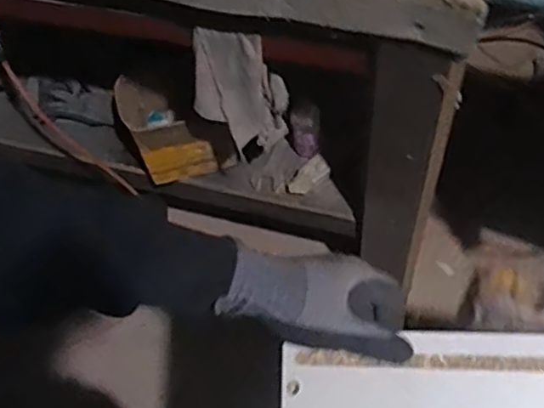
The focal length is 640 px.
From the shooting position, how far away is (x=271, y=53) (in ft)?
3.292

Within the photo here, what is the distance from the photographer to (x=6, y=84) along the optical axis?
4.984 feet

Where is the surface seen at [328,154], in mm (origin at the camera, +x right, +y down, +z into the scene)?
(115, -102, 1303)

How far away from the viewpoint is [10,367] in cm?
50.5

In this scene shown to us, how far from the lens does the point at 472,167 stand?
196.7 cm

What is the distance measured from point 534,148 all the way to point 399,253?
94.6cm

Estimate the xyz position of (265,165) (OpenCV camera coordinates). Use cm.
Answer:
(-1.4, -8.3, 136.9)

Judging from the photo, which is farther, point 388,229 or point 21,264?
point 388,229

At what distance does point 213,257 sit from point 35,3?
0.630 meters

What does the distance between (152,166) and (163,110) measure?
199 mm

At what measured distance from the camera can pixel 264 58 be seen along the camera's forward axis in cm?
101.0

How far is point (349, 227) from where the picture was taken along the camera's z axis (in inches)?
52.30

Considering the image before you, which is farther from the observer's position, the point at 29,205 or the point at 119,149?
the point at 119,149

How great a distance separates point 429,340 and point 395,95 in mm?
493

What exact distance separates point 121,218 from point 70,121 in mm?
998

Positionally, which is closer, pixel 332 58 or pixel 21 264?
pixel 21 264

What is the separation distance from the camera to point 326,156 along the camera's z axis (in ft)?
4.293

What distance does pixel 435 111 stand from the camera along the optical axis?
92.8cm

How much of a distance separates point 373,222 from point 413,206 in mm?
91

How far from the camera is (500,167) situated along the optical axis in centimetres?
191.4

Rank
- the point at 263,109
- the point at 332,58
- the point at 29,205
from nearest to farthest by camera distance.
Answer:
the point at 29,205, the point at 332,58, the point at 263,109

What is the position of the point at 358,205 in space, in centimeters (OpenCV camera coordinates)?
(17.3, 0.2, 129.7)

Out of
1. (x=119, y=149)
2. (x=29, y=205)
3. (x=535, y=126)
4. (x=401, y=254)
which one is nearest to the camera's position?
(x=29, y=205)
